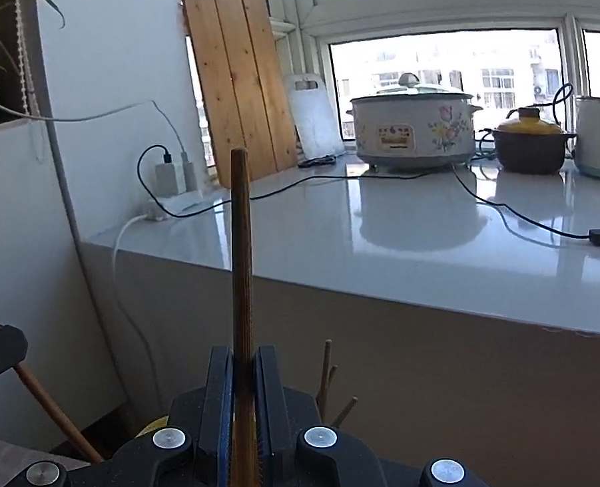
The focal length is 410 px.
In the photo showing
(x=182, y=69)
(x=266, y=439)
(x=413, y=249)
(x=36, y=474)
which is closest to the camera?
(x=36, y=474)

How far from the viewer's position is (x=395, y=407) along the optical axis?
33.5 centimetres

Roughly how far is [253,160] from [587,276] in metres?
0.691

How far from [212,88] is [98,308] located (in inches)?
18.30

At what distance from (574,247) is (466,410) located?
0.679ft

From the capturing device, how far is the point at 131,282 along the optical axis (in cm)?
50.7

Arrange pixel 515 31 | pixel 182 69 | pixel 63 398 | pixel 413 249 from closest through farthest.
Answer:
pixel 413 249 → pixel 63 398 → pixel 182 69 → pixel 515 31

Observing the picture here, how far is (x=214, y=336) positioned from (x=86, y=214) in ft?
1.000

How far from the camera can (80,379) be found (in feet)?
1.929

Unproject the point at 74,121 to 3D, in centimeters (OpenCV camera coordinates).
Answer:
(-33.4, -18.8, 53.1)

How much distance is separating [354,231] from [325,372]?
0.251 m

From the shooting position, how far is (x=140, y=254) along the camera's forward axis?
0.477 m

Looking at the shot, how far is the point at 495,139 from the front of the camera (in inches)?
29.17

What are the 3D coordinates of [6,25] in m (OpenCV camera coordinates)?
(-0.390, -0.309, 0.397)

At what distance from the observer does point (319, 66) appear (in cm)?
105.0

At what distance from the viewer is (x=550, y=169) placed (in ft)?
2.231

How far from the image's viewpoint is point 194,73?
2.357ft

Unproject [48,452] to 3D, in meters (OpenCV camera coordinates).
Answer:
(-0.412, 0.357, 0.531)

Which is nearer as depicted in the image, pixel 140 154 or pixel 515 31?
pixel 140 154

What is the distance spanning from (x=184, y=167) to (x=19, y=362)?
0.540 meters

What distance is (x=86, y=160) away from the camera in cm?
55.8

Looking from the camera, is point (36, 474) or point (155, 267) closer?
point (36, 474)
